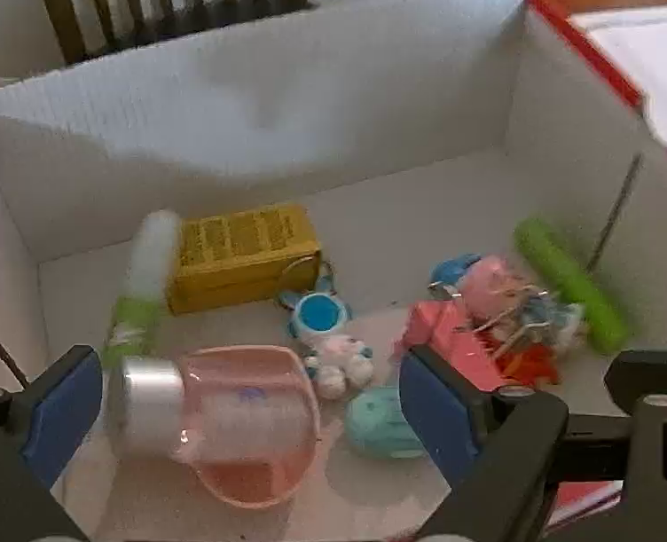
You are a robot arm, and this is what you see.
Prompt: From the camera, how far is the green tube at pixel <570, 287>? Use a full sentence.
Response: Looking through the camera, the green tube at pixel <570, 287> is about 304 millimeters away.

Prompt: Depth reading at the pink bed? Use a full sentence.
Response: This photo doesn't show any pink bed.

